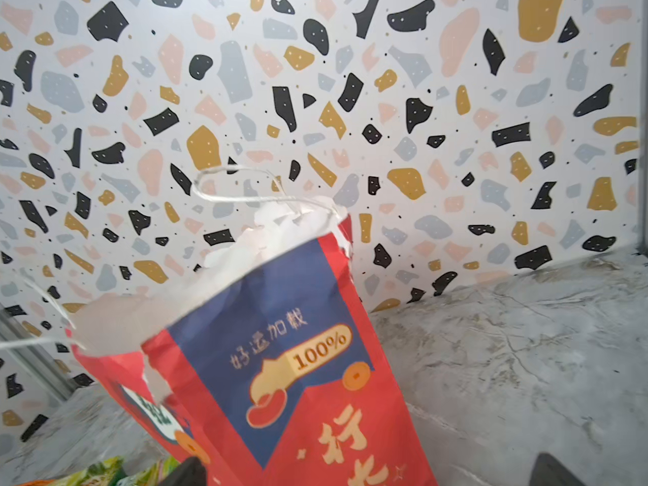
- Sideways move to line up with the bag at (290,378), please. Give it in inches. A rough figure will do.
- Left 2 in
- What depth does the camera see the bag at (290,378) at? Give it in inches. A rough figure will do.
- 8 in
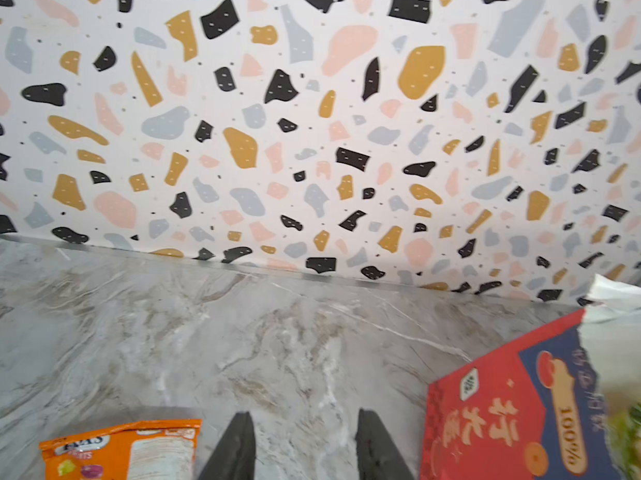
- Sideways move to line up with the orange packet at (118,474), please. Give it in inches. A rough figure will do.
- Left 6 in
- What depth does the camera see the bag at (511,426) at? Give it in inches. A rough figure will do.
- 11 in
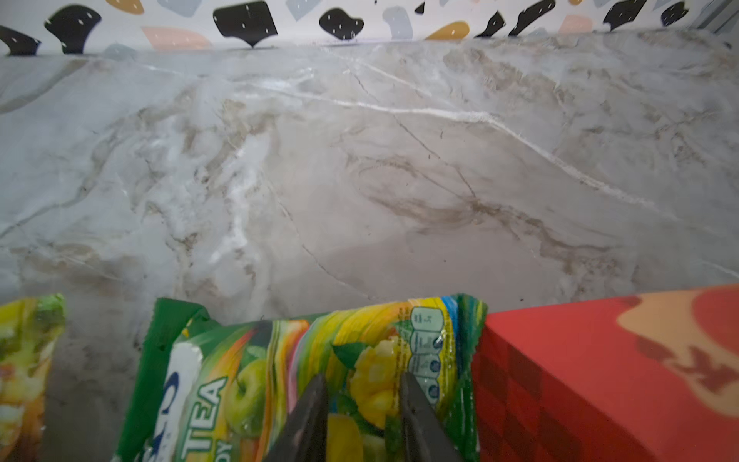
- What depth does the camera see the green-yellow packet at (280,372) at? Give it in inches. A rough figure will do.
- 4 in
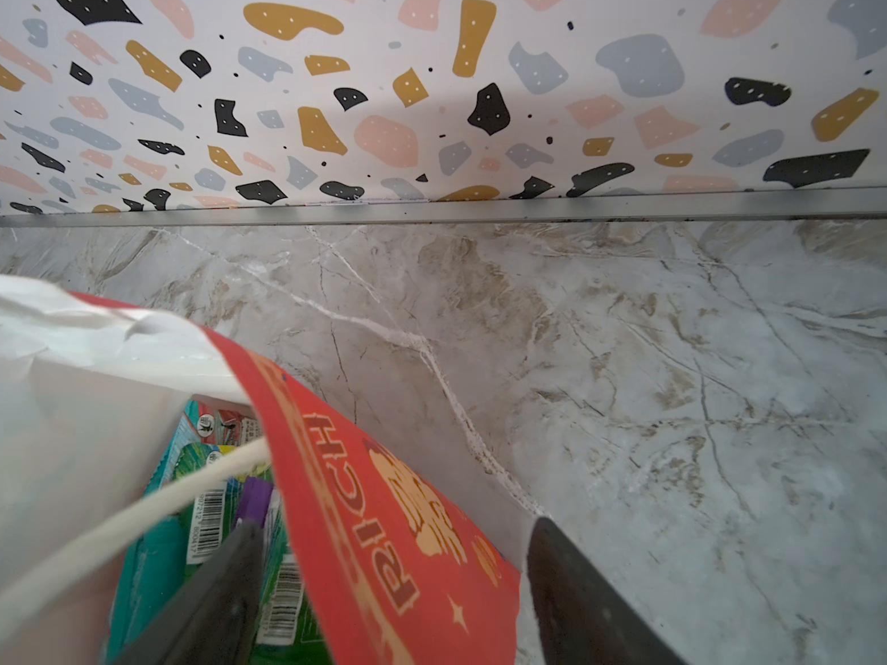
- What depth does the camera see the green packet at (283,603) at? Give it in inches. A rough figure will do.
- 8 in
